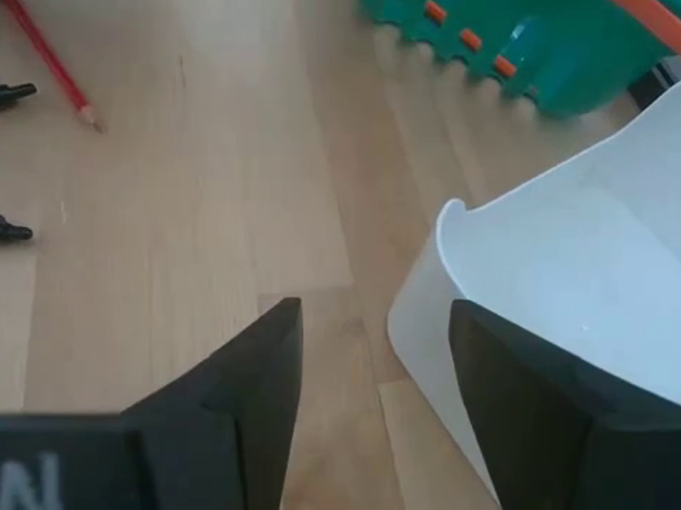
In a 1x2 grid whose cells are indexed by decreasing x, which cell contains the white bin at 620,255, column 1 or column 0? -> column 0
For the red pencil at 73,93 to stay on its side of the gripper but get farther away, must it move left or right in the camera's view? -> left
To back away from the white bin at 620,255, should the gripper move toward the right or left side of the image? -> left
